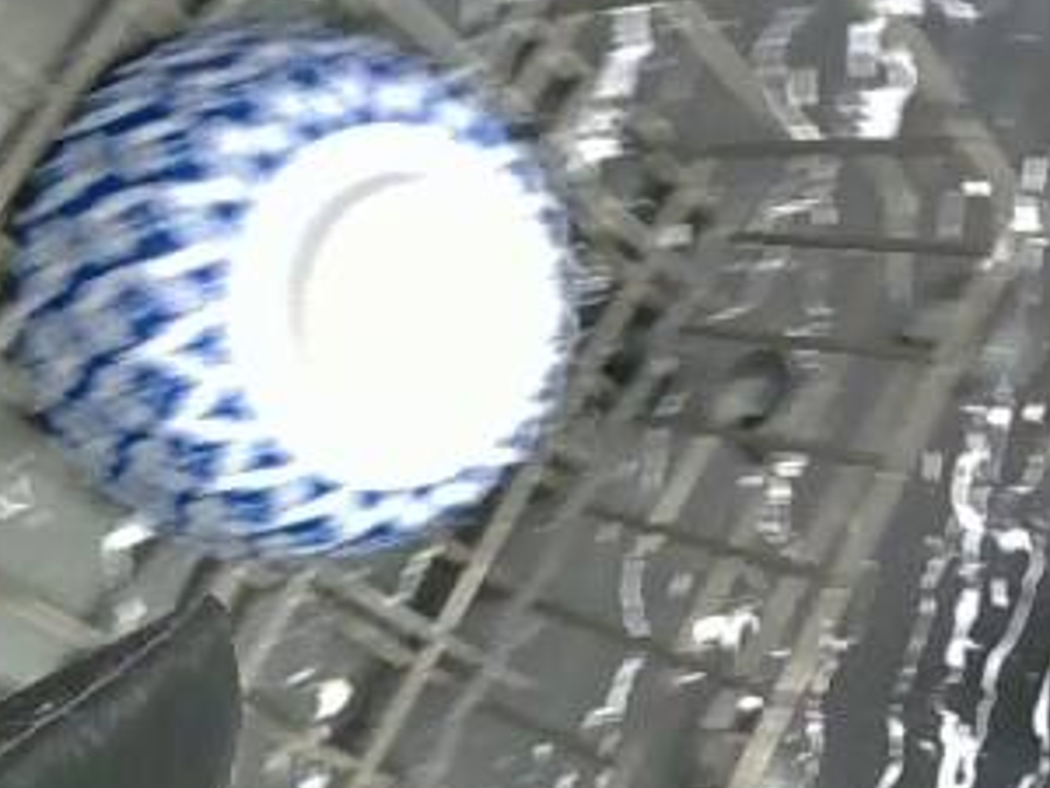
**Question:** Measure the width of the blue-white patterned bowl at pixel (x=295, y=257) from the image. Answer in centimetres. Tell me briefly.
**Answer:** Around 10.6 cm across.

**Question:** Where along the depth axis is the blue-white patterned bowl at pixel (x=295, y=257), counting from the camera (centimetres)? Tell me briefly.
**Answer:** Its depth is about 24.7 cm.

